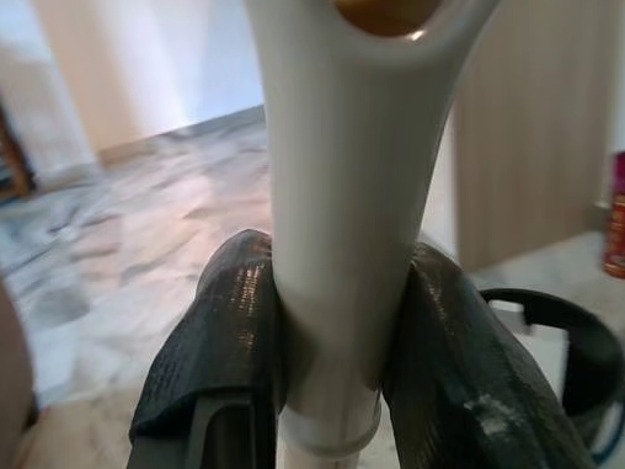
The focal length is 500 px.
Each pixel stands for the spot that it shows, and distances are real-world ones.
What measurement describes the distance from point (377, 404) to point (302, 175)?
0.176ft

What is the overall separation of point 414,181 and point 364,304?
0.064 feet

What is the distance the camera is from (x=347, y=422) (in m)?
0.09

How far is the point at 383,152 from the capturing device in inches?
2.29

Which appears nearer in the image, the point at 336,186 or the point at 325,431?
the point at 336,186

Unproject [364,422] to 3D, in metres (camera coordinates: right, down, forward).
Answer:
(0.010, 0.036, 0.096)

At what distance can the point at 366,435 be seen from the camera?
0.10 metres

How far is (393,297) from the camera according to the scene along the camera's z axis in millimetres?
73

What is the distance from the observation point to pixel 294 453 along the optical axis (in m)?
0.10

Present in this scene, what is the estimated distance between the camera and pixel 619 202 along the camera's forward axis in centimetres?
112.6

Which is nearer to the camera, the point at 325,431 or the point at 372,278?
the point at 372,278

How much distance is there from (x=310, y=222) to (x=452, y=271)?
0.03 metres

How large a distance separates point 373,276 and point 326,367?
21 millimetres

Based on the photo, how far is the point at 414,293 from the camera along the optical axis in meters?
0.08

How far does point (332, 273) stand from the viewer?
68mm

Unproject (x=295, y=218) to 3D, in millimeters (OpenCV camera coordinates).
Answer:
(-2, -2, 65)

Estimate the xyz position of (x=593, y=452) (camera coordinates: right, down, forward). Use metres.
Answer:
(0.410, 0.318, 0.756)

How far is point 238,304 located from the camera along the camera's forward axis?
7.0 cm
